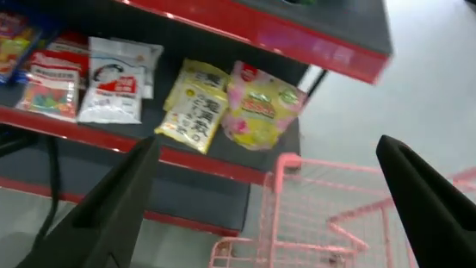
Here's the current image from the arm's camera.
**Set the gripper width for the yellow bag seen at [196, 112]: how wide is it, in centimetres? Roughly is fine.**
12 cm.

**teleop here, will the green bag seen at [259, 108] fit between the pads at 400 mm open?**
Yep.

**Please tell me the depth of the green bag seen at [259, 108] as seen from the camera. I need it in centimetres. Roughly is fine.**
64 cm.

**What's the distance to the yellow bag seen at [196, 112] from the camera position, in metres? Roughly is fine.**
0.72 m.

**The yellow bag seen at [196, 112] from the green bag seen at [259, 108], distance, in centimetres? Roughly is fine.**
17 cm.

